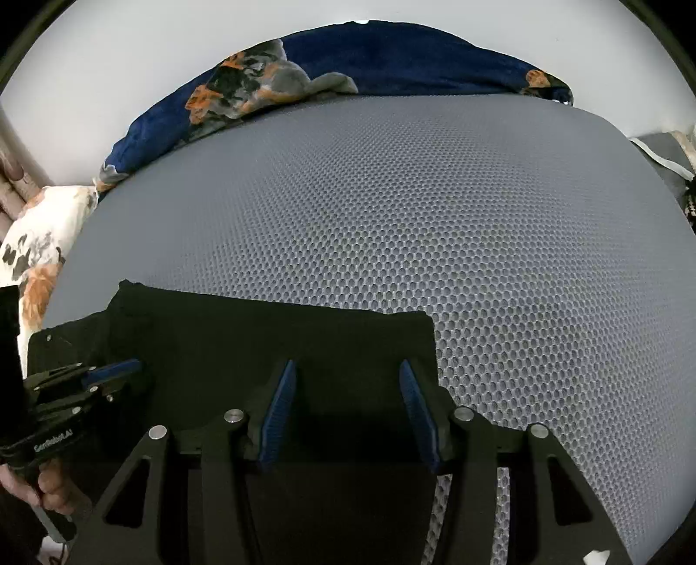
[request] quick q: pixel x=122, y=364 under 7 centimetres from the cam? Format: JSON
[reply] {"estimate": false}
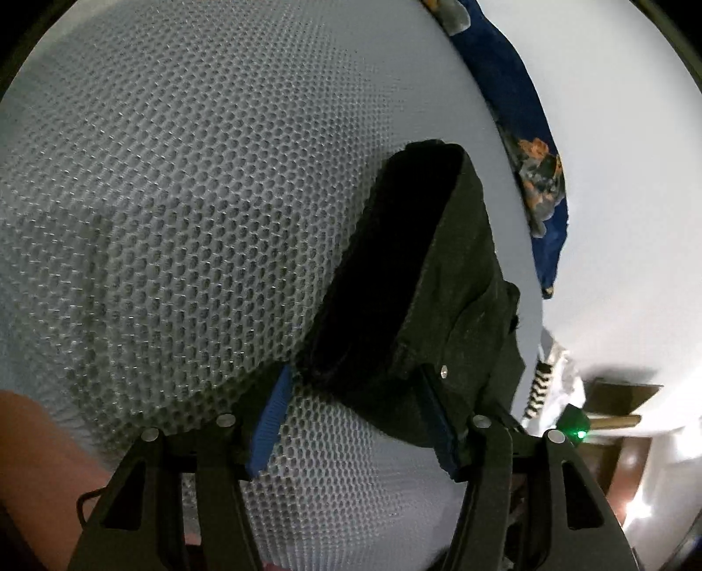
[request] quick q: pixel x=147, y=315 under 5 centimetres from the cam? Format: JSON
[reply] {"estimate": false}
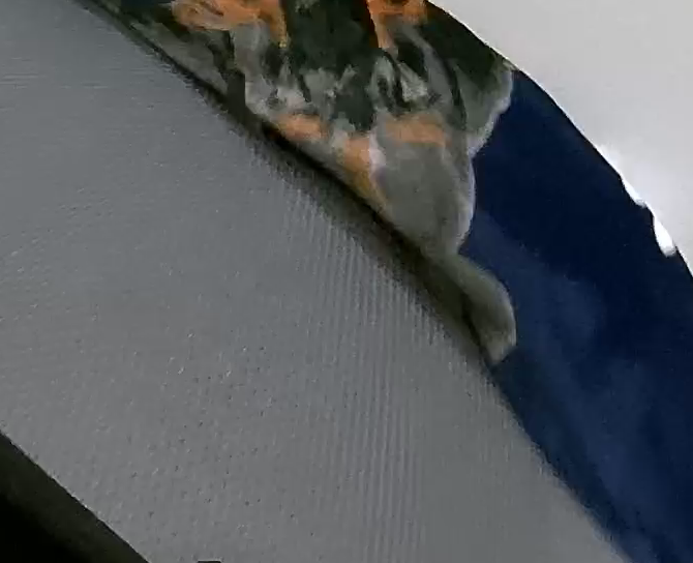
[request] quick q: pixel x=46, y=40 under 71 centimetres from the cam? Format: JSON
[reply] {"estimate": true}
